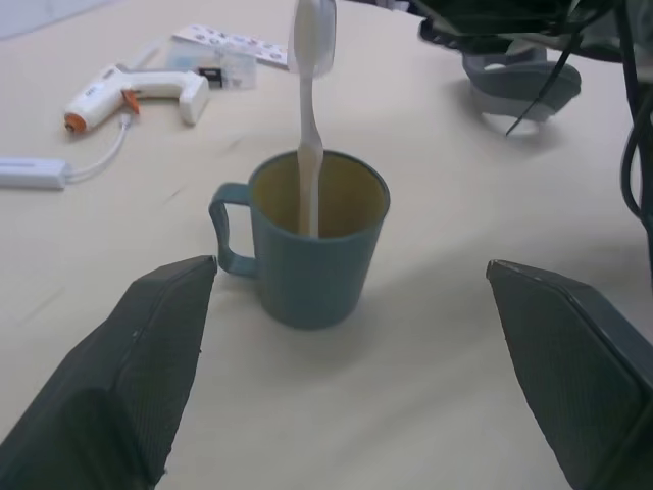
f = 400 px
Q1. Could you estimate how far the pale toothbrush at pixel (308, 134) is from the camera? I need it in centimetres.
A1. From the viewpoint of this photo, the pale toothbrush at pixel (308, 134) is 21.7 centimetres away.

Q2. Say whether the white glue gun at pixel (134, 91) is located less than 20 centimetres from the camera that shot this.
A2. Nope.

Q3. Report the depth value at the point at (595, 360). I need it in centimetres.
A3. The point at (595, 360) has a depth from the camera of 6.4 centimetres.

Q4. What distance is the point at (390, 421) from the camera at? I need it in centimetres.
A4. The point at (390, 421) sits 22.6 centimetres from the camera.

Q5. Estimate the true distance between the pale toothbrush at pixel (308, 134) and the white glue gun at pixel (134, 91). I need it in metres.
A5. distance from the pale toothbrush at pixel (308, 134) to the white glue gun at pixel (134, 91) is roughly 0.289 metres

